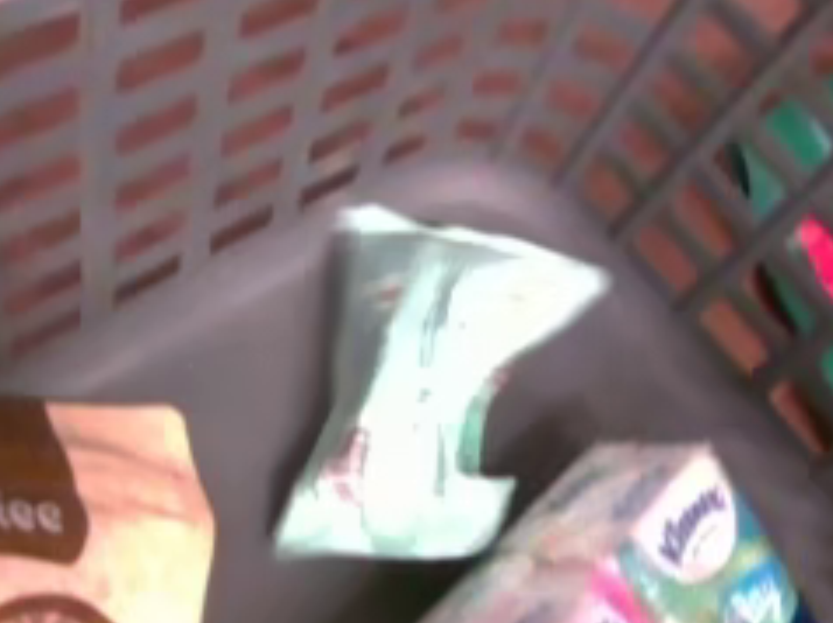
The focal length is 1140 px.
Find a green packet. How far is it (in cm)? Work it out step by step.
Pixel: (463, 295)
Opposite edges: (412, 558), (477, 232)
Size in the image = sqrt((477 - 412)**2 + (558 - 232)**2) = 332 px
True size ~ 10.7 cm
Distance = focal length * true size / size in the image = 1140 * 10.7 / 332 = 36.7 cm
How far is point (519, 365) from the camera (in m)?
0.384
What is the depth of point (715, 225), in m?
0.365
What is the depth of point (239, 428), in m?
0.356
